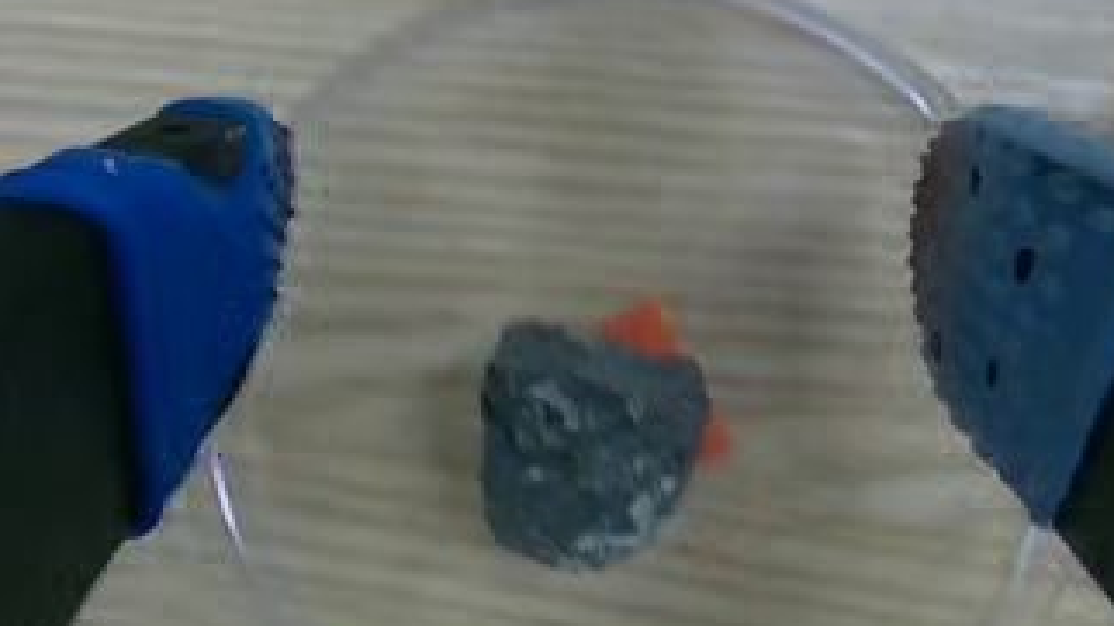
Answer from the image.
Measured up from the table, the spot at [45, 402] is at 6.7cm.
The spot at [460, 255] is 0.0cm above the table.
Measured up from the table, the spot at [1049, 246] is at 4.3cm.
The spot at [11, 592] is 7.0cm above the table.
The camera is 15.4cm above the table.
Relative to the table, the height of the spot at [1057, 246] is 4.4cm.
